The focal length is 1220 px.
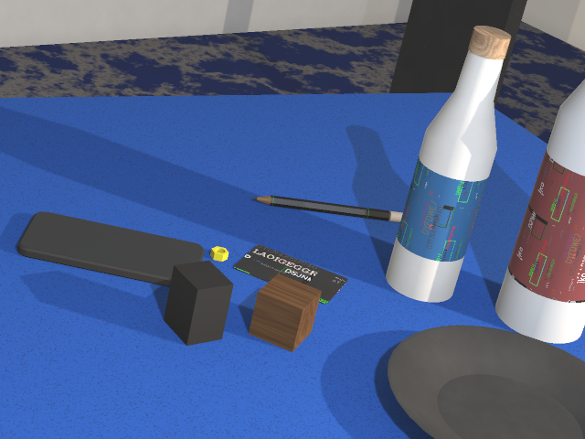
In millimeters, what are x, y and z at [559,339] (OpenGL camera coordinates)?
(222, -100, -1016)

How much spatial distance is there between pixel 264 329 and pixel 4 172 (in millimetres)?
312

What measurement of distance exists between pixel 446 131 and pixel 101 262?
0.962ft

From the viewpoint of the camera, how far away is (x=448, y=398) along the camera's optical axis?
901 mm

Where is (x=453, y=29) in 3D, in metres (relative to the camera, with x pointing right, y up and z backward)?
(0.374, 0.440, -2.837)

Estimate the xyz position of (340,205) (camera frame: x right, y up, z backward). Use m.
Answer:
(0.045, 0.013, -1.148)

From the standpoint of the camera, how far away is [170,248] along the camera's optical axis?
1.01 meters

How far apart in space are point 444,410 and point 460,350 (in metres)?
0.07

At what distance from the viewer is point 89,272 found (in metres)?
0.96

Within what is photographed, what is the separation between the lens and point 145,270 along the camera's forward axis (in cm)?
96.8

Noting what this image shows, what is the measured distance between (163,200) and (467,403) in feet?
1.15

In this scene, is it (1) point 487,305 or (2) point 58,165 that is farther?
(2) point 58,165

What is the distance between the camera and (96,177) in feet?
3.66

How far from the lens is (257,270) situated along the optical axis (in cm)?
102.1

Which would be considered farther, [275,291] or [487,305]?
[487,305]

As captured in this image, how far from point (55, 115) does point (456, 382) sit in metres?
0.52

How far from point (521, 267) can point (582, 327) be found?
0.08m

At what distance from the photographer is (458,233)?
1009 millimetres

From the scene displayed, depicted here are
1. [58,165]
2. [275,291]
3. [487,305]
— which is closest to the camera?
[275,291]

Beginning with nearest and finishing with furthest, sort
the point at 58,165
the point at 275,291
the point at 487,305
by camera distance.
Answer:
the point at 275,291, the point at 487,305, the point at 58,165

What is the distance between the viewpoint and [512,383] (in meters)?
0.94

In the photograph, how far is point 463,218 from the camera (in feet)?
3.29
